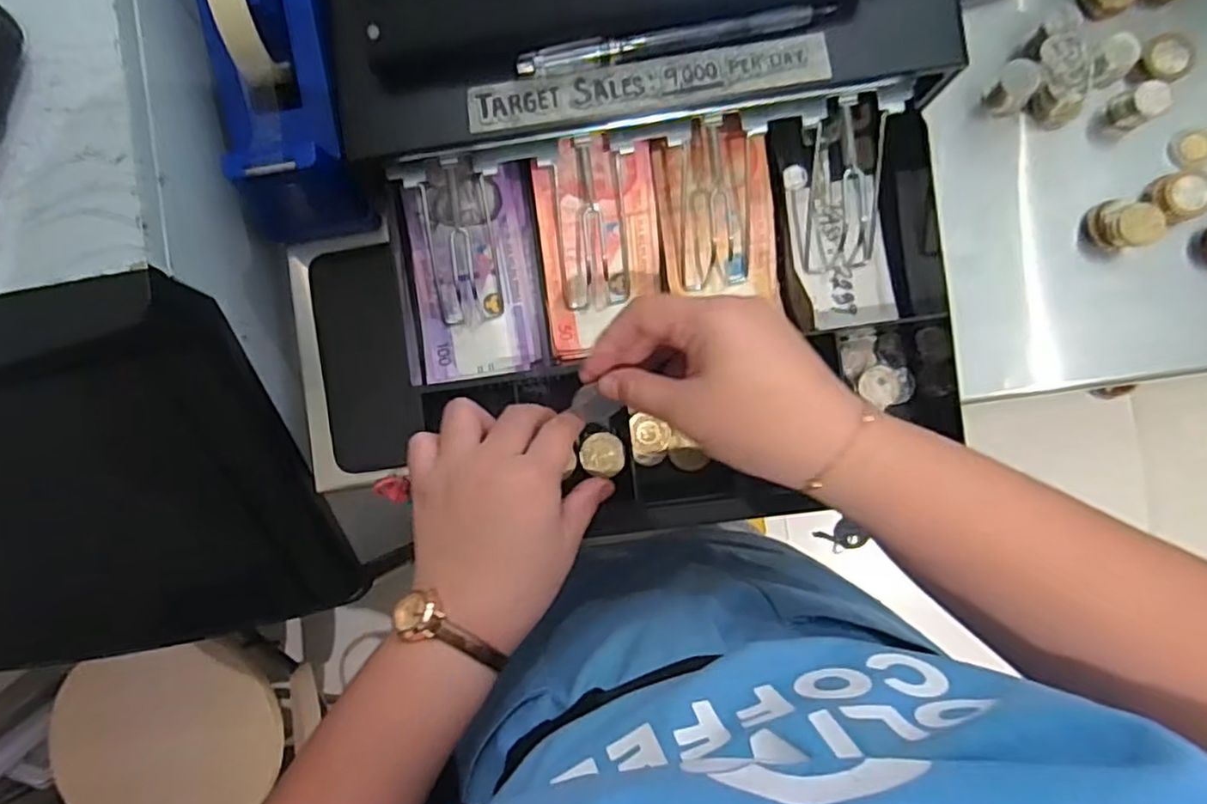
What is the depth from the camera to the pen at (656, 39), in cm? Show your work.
Edges: (516, 67), (836, 12)
Actual size across the line of sight ≈ 17.0 cm
Size in pixels = √((836 - 516)² + (67 - 12)²) = 325 px
Focal length ≈ 690 px
Depth = focal length · actual size / size in pixels = 690 · 17.0 / 325 = 36.1 cm
